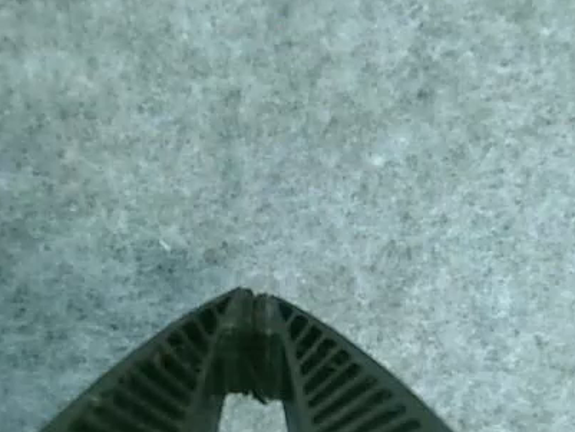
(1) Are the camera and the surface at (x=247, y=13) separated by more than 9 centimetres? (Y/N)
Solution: Y
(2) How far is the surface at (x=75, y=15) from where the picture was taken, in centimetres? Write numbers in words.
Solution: fourteen centimetres
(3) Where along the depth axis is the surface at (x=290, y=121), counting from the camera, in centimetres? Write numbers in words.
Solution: fourteen centimetres
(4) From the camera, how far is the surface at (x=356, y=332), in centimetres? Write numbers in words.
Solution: fourteen centimetres
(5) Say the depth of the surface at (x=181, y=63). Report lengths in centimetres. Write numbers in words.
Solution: fourteen centimetres
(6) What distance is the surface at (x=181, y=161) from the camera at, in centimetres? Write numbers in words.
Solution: fourteen centimetres
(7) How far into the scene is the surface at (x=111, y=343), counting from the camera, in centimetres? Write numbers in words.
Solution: fourteen centimetres
